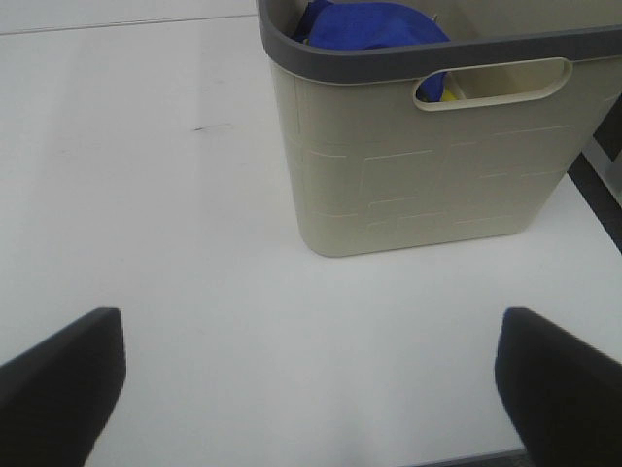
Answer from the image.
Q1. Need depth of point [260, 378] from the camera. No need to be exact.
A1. 37 centimetres

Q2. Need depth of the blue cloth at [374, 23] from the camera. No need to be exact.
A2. 50 centimetres

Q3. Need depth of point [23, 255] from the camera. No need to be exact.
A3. 44 centimetres

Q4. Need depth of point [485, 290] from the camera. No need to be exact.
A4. 42 centimetres

